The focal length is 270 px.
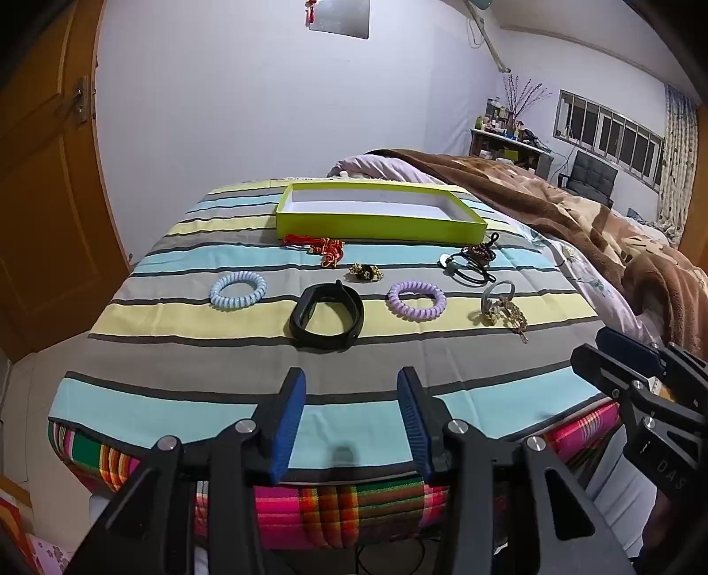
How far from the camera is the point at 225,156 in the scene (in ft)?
3.548

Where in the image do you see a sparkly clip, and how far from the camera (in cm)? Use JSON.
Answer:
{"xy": [502, 305], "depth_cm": 24.4}

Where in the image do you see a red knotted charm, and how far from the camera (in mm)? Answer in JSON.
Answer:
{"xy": [325, 248], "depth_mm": 295}

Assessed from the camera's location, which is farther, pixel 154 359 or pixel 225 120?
pixel 225 120

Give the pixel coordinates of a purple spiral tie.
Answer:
(417,301)

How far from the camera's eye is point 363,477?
0.123 metres

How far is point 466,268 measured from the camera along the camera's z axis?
29.8 centimetres

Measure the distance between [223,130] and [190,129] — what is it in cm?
16.7

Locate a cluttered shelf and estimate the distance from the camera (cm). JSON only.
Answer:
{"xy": [508, 142], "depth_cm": 188.8}

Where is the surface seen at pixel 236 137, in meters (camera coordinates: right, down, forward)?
(-0.549, -0.806, 1.050)

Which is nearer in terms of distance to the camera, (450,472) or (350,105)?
(450,472)

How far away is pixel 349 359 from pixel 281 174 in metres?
1.397

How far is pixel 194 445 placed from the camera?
68mm

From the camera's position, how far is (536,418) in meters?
0.146

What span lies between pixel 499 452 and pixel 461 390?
0.111 metres

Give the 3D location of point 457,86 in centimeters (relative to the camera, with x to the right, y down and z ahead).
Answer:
(88.7, -179.2, 156.7)

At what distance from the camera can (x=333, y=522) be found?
0.110m

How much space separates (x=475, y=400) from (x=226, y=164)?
1389 millimetres

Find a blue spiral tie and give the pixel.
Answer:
[238,290]

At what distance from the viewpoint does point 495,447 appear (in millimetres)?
66

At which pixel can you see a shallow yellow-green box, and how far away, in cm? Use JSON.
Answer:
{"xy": [381, 224], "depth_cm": 31.7}

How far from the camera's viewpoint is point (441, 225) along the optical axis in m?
0.322

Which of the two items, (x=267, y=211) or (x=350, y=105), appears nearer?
(x=267, y=211)
